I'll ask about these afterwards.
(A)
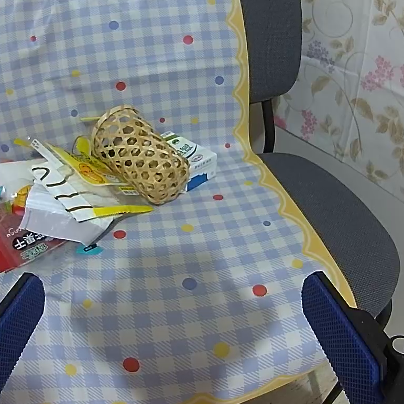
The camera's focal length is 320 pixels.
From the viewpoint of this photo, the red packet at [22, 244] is 326 mm away.
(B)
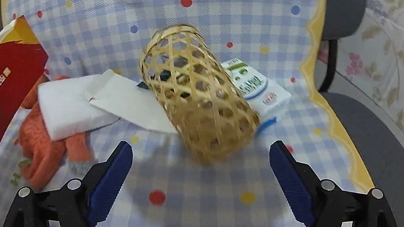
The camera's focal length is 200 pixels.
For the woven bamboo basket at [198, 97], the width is 72 mm.
